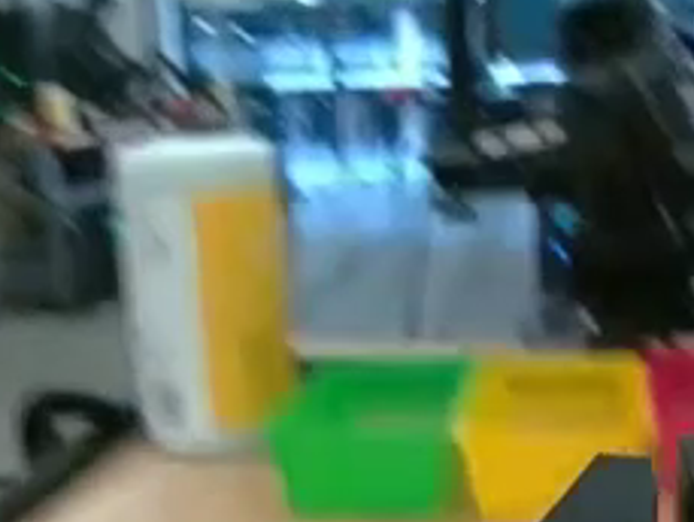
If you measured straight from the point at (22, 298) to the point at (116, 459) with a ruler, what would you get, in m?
3.651 m

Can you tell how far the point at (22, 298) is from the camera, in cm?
420.6 cm

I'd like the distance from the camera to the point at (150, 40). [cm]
426.4 cm

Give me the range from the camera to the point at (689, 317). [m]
0.755 m

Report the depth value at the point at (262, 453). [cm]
69.7 cm

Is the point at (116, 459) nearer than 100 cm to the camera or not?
Yes

